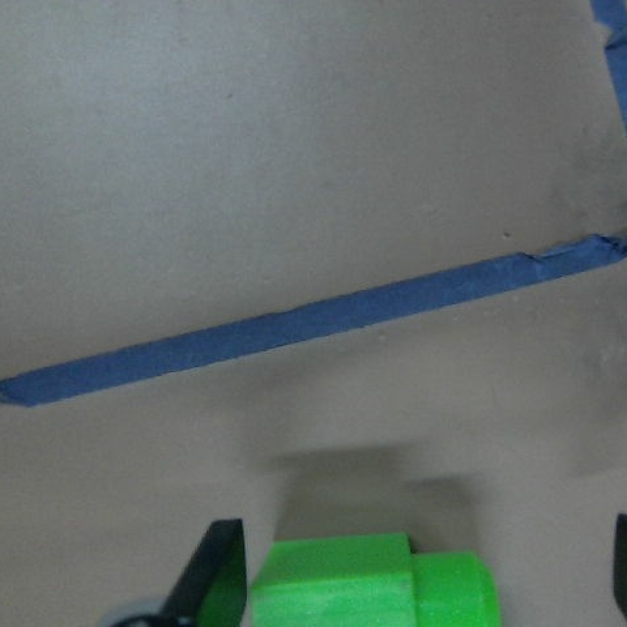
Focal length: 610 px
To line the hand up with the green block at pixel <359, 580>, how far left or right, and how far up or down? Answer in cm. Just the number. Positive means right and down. [-1.7, 0.1]
